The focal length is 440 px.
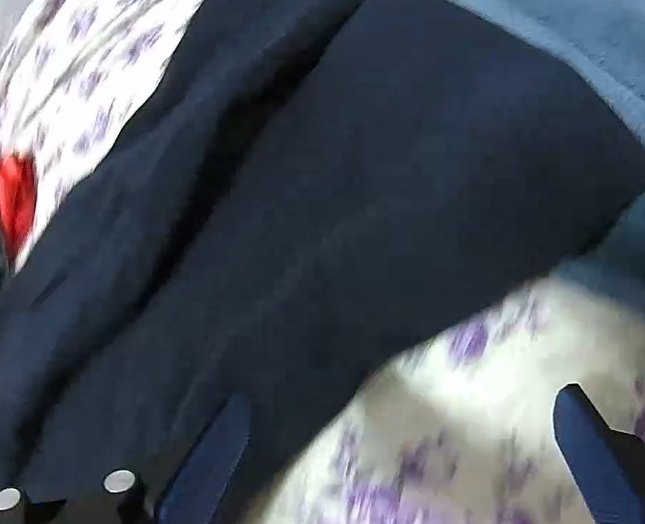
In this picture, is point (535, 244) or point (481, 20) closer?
point (535, 244)

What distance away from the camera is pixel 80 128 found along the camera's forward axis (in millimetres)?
410

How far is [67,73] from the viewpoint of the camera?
449mm

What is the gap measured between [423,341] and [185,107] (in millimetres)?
201

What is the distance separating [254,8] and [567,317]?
260mm

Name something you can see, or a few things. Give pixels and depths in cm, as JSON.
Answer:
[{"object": "pants", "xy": [370, 186], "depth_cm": 16.4}]

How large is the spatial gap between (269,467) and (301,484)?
0.57 inches

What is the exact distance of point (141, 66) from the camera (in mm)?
386

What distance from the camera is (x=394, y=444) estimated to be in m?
0.148

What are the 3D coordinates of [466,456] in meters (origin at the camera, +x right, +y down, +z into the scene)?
(0.047, 0.066, 0.134)

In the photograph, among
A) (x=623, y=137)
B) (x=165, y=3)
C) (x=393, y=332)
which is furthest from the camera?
(x=165, y=3)

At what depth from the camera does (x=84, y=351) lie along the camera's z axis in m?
0.230

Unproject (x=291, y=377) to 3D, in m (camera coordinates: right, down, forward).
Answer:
(-0.012, 0.042, 0.159)

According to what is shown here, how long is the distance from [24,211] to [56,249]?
0.187 meters

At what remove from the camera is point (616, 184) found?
11.7cm

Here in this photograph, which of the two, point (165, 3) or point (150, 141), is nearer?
point (150, 141)

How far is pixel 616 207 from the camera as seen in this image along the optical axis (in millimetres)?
118

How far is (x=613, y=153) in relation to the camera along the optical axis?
116 millimetres
